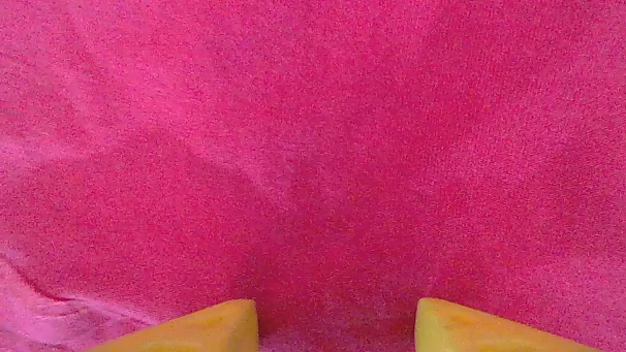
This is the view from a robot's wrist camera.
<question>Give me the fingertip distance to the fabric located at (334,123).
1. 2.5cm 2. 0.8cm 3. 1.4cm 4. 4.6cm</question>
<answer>4. 4.6cm</answer>
